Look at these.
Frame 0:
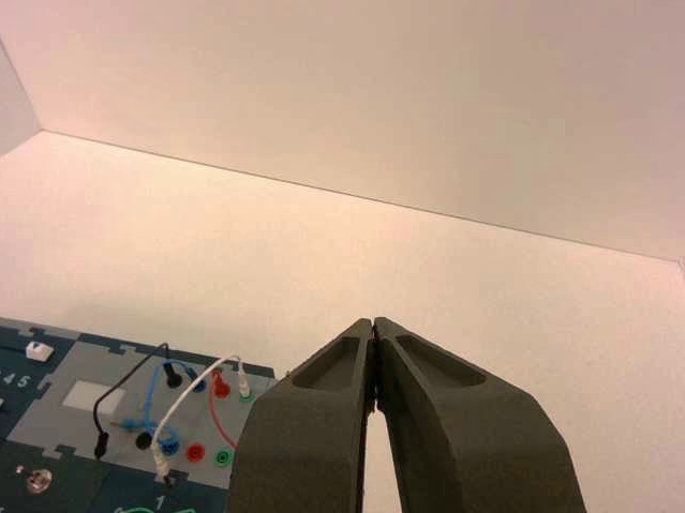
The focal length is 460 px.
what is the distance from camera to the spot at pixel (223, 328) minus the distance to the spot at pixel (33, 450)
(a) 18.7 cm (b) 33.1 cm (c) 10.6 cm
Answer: a
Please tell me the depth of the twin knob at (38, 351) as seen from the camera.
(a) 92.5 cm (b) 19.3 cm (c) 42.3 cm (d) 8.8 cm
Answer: c
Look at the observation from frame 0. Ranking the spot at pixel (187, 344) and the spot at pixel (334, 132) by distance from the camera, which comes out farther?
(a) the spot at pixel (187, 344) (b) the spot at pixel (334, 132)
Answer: b
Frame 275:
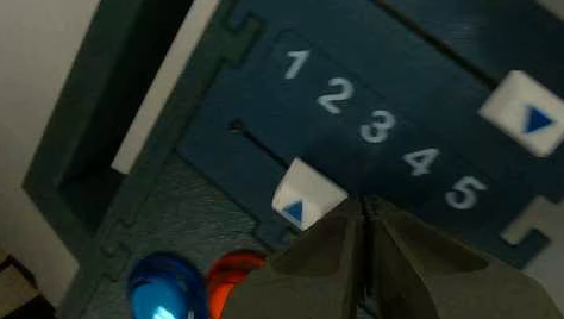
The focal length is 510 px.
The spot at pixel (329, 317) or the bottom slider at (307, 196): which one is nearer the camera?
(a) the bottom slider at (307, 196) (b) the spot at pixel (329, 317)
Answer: b
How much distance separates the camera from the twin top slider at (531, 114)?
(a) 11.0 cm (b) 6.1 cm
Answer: a
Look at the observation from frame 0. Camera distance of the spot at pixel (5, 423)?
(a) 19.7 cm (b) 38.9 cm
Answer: b
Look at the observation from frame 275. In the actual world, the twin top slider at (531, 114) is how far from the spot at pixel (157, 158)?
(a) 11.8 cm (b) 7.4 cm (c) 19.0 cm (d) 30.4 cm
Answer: a
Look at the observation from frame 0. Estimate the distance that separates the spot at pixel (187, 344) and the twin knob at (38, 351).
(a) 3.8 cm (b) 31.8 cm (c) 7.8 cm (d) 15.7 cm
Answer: d
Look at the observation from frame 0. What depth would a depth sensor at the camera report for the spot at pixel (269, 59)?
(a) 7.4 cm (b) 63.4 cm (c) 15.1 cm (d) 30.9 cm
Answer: b
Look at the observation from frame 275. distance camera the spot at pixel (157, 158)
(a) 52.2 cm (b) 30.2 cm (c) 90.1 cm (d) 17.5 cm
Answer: d
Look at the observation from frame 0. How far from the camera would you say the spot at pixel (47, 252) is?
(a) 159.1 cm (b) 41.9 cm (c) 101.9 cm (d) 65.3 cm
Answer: d
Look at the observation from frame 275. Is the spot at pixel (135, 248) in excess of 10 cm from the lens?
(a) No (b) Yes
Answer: b
